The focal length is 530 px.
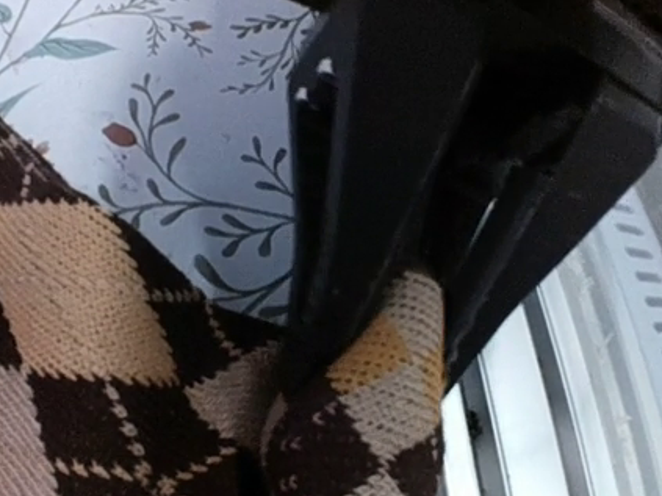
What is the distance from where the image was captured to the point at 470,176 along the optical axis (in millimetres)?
104

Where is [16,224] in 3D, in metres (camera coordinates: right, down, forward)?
(-0.068, -0.006, 0.102)

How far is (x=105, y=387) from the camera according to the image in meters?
0.092

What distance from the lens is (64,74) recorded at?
0.146m

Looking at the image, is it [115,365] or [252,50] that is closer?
[115,365]

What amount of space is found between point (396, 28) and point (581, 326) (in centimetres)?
12.3

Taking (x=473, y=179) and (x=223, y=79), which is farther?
(x=223, y=79)

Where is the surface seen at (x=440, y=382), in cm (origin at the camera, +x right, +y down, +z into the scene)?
(1.9, 2.3, 8.9)

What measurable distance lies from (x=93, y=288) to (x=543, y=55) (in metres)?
0.094

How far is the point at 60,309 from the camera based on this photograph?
0.096m

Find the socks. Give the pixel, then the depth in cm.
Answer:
[52, 352], 9.3 cm

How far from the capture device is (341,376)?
0.085 m

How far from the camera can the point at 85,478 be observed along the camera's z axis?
3.26 inches

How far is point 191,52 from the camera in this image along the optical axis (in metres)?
0.167

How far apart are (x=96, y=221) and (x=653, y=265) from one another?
0.196m

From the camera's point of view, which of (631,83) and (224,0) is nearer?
(631,83)

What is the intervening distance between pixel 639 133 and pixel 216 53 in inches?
5.34

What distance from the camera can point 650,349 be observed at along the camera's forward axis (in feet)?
0.529
